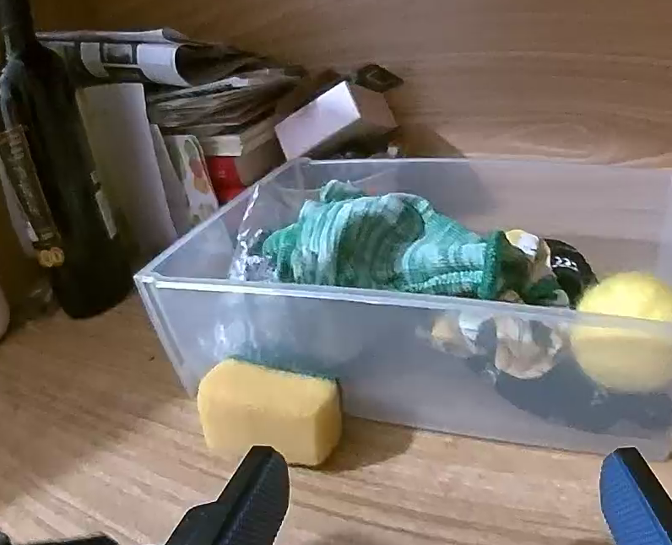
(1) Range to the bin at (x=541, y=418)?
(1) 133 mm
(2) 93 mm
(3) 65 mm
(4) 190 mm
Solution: 4
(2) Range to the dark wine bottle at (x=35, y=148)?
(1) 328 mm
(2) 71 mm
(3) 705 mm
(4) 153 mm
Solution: 1
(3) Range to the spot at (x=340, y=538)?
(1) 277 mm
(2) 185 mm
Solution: 2
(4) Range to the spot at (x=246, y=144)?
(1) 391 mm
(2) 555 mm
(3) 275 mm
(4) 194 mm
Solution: 1
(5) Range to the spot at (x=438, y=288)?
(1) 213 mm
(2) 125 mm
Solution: 1
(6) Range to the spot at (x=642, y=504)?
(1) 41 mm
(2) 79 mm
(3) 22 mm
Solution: 2
